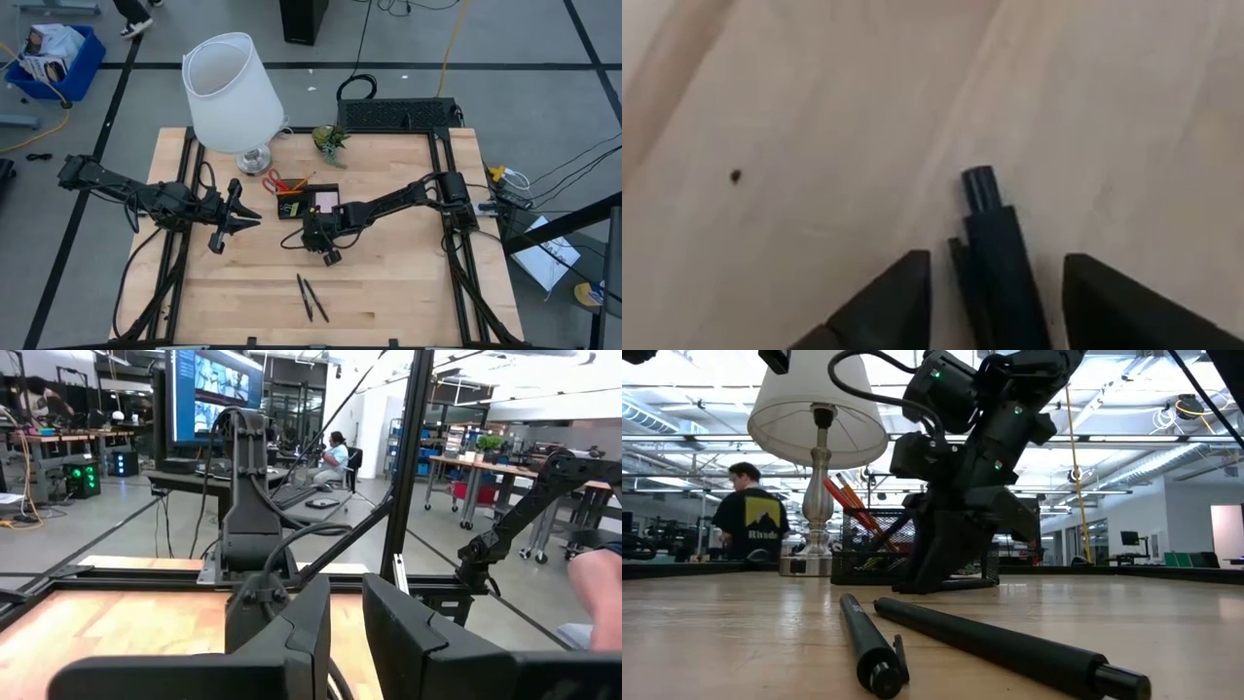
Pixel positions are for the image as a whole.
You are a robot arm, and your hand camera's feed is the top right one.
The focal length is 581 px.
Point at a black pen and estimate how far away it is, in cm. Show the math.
Location: (1003, 298)
Opposite edges: (977, 347), (1045, 329)
Span in the image = sqrt((1045 - 977)^2 + (347 - 329)^2) = 70 px
Real span ≈ 1.2 cm
Distance from the camera = focal length * real span / span in the image = 581 * 1.2 / 70 = 10.0 cm
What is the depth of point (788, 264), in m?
0.10
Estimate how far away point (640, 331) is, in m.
0.10
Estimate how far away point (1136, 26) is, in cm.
11.7
